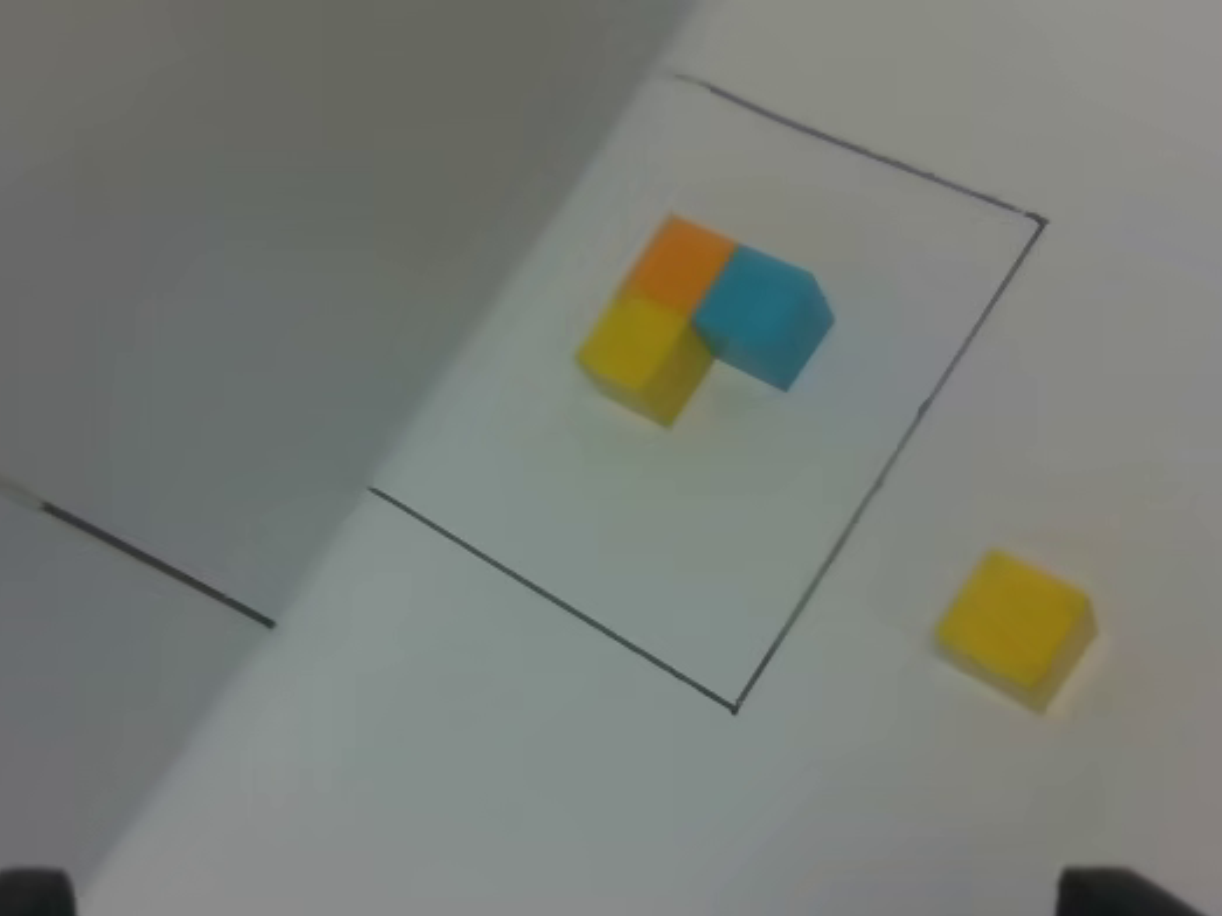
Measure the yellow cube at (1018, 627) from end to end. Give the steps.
True size ~ 5.1 cm
Edges: (962, 592), (1076, 664)
Apparent size = sqrt((1076 - 962)**2 + (664 - 592)**2) = 135 px
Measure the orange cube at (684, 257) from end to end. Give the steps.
True size ~ 3.8 cm
Edges: (656, 300), (704, 228)
Apparent size = sqrt((704 - 656)**2 + (300 - 228)**2) = 87 px
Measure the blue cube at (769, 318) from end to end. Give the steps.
True size ~ 5.3 cm
Edges: (716, 283), (815, 349)
Apparent size = sqrt((815 - 716)**2 + (349 - 283)**2) = 119 px
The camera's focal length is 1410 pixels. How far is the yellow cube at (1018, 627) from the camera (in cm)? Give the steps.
Distance from the camera = focal length * true size / apparent size = 1410 * 5.1 / 135 = 53.3 cm
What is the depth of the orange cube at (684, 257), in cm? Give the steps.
Distance from the camera = focal length * true size / apparent size = 1410 * 3.8 / 87 = 61.6 cm
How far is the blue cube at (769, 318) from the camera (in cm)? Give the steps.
Distance from the camera = focal length * true size / apparent size = 1410 * 5.3 / 119 = 62.8 cm
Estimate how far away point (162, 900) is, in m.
0.697
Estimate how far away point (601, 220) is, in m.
0.700
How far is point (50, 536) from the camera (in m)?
0.589
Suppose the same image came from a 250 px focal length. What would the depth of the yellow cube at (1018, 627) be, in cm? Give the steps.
Distance from the camera = focal length * true size / apparent size = 250 * 5.1 / 135 = 9.4 cm
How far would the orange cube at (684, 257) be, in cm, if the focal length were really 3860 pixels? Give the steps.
Distance from the camera = focal length * true size / apparent size = 3860 * 3.8 / 87 = 168.6 cm
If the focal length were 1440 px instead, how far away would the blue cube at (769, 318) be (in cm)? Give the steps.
Distance from the camera = focal length * true size / apparent size = 1440 * 5.3 / 119 = 64.1 cm
